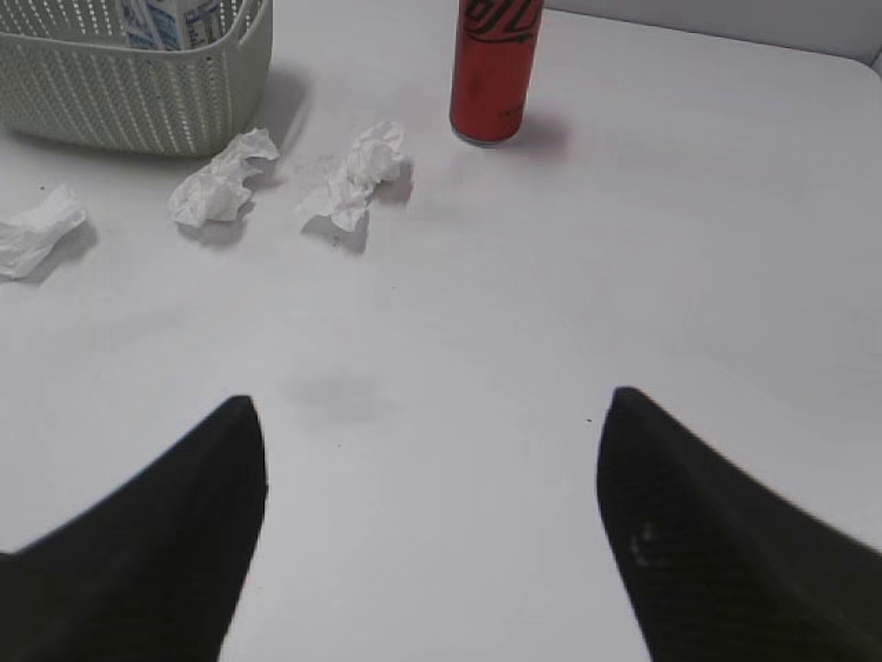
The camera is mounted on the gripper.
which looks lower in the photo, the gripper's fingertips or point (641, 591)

point (641, 591)

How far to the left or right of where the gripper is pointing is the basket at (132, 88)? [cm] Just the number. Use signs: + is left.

17.6

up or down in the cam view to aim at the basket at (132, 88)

up

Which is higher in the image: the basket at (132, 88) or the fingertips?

the basket at (132, 88)

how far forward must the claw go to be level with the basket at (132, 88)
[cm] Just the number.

33.1

